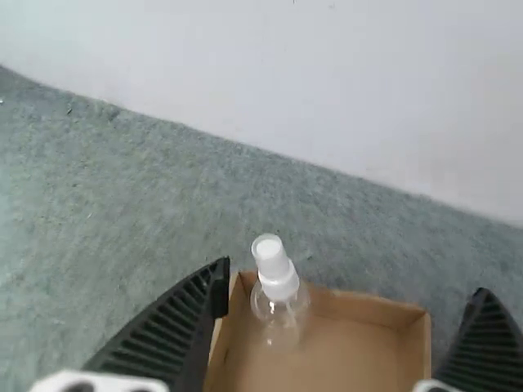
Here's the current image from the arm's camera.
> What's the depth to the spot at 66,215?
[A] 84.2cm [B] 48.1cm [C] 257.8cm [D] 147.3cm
B
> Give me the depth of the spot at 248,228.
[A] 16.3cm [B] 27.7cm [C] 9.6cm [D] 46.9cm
D
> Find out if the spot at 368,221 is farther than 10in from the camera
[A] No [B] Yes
B
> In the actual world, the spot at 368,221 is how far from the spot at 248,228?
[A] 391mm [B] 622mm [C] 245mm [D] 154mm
D
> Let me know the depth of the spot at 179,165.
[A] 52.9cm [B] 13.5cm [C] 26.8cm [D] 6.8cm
A
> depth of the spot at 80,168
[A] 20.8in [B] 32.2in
A
